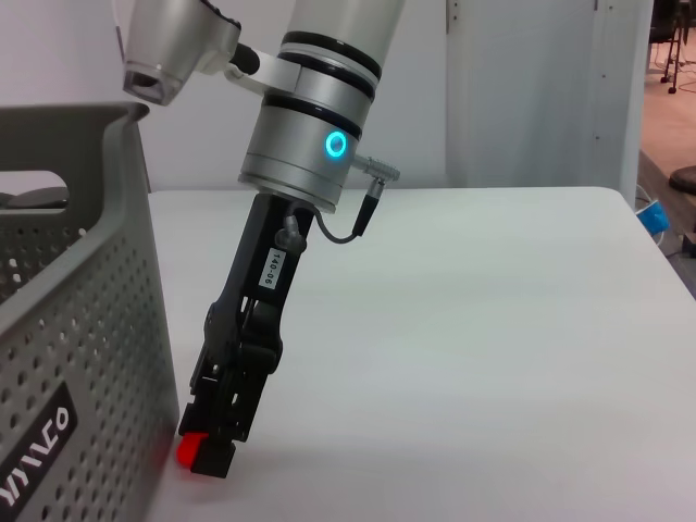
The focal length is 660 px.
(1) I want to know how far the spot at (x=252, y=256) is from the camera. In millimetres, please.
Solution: 333
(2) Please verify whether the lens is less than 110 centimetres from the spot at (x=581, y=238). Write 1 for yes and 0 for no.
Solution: 1
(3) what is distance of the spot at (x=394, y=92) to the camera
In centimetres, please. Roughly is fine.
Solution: 81
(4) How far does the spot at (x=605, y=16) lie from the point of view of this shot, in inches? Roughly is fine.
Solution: 59
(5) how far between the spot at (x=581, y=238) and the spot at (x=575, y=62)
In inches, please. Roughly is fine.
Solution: 17
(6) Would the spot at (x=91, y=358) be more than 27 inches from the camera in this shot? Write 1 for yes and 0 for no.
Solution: 0
